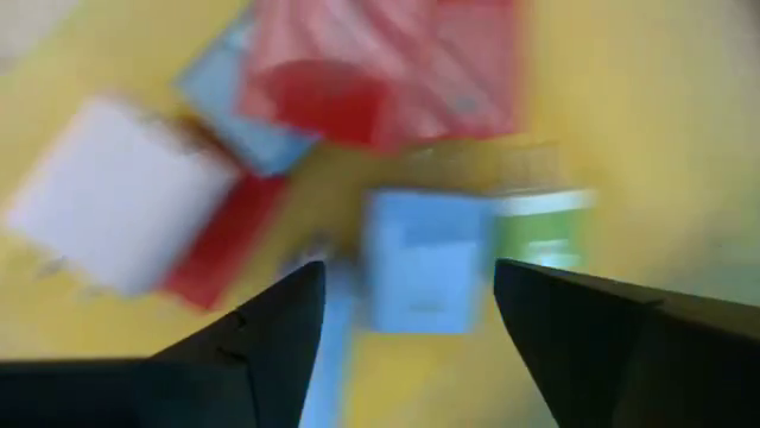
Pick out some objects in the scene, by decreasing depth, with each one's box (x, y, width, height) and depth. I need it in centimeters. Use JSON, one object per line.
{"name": "light blue box", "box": [365, 190, 128, 144], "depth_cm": 14.2}
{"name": "green and white box", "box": [496, 189, 99, 81], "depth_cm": 14.0}
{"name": "red plastic package", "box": [162, 118, 127, 192], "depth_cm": 13.5}
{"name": "light blue box", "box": [178, 12, 140, 164], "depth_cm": 11.8}
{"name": "white box", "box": [6, 97, 232, 197], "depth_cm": 10.3}
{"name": "red plastic package", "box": [240, 0, 277, 151], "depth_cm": 10.1}

